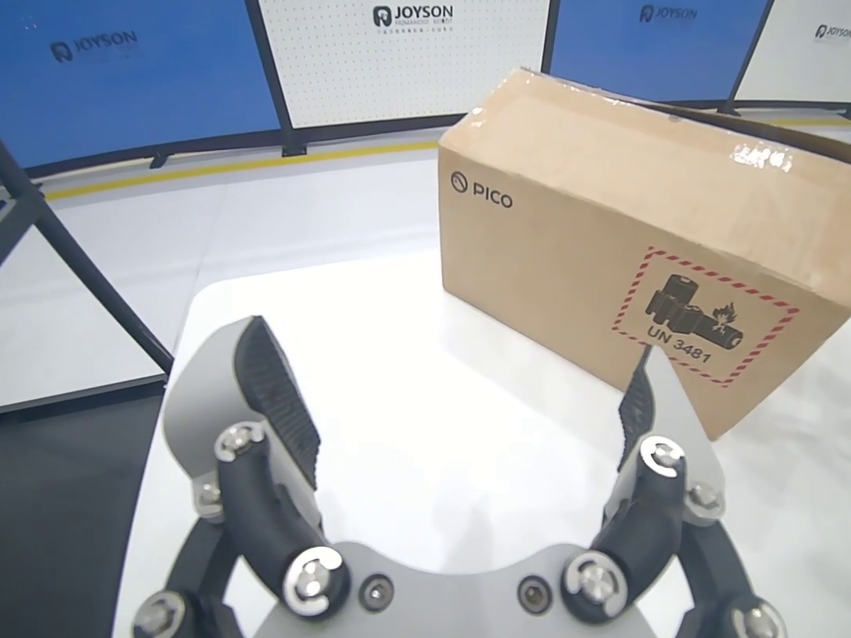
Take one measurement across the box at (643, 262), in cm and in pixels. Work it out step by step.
True span: about 23.4 cm
Endpoints: (615, 387), (679, 108)
Span in pixels = sqrt((679 - 615)^2 + (387 - 108)^2) = 286 px
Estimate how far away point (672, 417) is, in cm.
9.5
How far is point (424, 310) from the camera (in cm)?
41.3
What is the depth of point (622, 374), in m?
0.331
